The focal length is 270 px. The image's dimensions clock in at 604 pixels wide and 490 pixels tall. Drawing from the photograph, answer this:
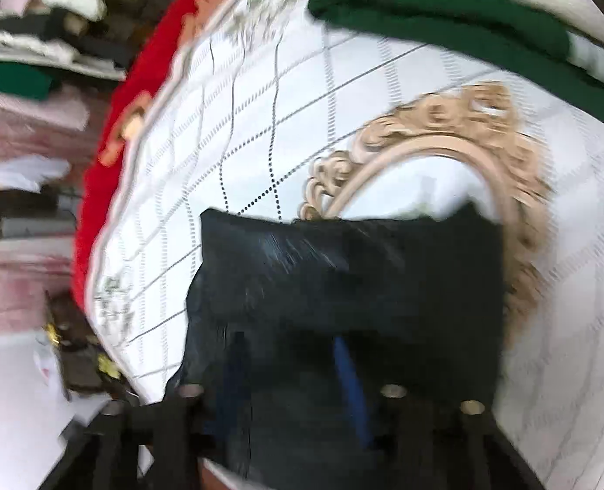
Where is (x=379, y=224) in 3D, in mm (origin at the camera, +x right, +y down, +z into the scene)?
(46, -13, 159)

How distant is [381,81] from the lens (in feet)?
0.559

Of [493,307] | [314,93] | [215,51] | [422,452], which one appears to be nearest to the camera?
[422,452]

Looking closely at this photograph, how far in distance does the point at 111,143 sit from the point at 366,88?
424 millimetres

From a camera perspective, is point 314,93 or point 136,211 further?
point 136,211

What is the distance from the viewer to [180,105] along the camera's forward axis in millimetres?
284

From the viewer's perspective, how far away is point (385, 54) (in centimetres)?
16.9

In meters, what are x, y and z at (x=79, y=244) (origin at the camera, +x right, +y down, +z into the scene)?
(-0.459, -0.014, 0.424)

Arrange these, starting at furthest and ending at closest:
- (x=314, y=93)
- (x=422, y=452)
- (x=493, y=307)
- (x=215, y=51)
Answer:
(x=215, y=51), (x=314, y=93), (x=493, y=307), (x=422, y=452)

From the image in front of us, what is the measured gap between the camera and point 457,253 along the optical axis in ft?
0.453

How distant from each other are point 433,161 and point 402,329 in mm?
104

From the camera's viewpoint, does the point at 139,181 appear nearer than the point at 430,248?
No

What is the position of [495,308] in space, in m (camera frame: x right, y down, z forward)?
(0.112, 0.033, 0.124)

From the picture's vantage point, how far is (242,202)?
219 millimetres

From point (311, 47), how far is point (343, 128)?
102 mm

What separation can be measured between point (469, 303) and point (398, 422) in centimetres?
9.2

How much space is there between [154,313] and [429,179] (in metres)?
0.298

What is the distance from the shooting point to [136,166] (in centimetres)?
32.3

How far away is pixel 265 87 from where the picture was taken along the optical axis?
0.723 feet

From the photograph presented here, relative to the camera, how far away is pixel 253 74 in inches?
9.07

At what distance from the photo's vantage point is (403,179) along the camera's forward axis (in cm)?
16.1

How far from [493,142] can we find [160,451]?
0.216m
